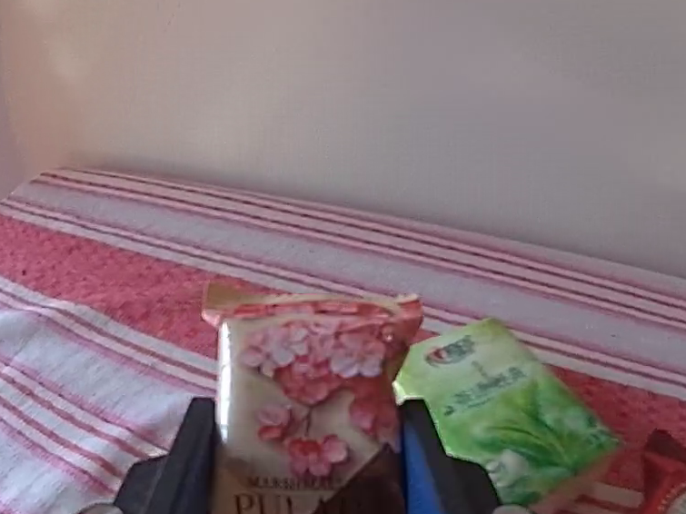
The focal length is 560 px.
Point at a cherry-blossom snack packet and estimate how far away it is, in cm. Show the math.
Location: (310, 468)
Endpoints: (219, 440), (399, 445)
Size in the image = √((399 − 219)² + (445 − 440)²) = 180 px
True size ≈ 3.5 cm
Depth = focal length × true size ÷ size in the image = 560 × 3.5 ÷ 180 = 10.9 cm
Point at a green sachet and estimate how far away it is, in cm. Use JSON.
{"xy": [502, 410], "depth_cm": 15.9}
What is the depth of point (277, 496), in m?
0.100
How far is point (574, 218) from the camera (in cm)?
27.3
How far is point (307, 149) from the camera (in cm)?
32.3
